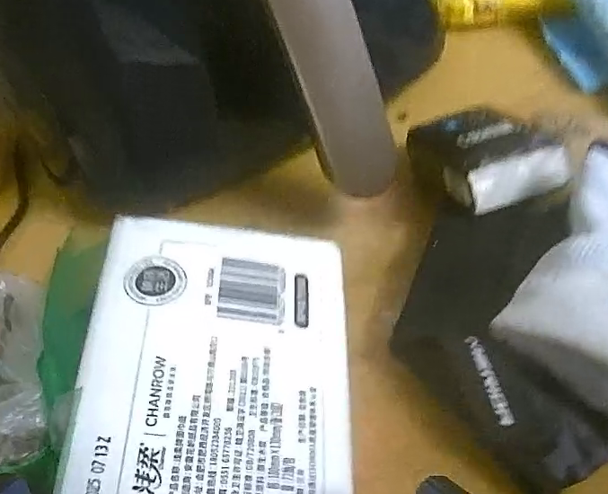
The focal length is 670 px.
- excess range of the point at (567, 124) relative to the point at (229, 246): 8.0 cm
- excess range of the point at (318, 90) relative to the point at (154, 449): 7.7 cm
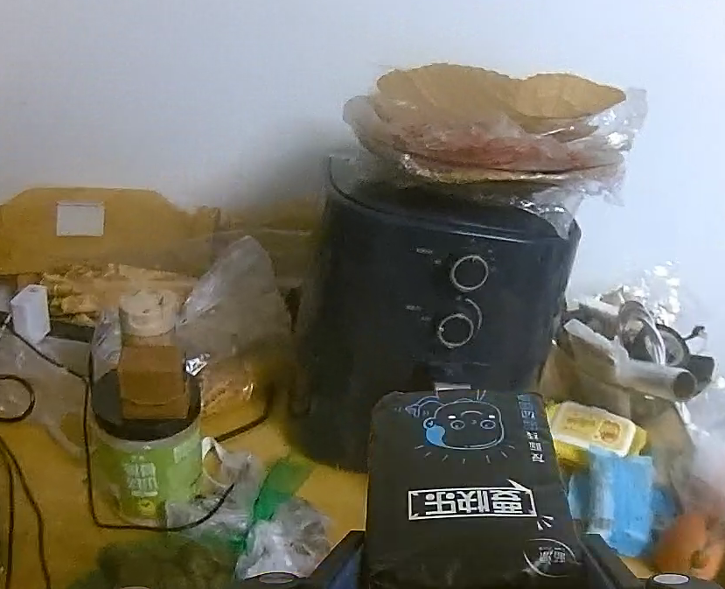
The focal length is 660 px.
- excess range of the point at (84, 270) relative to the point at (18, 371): 15.2 cm
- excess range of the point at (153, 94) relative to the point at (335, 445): 19.6 cm
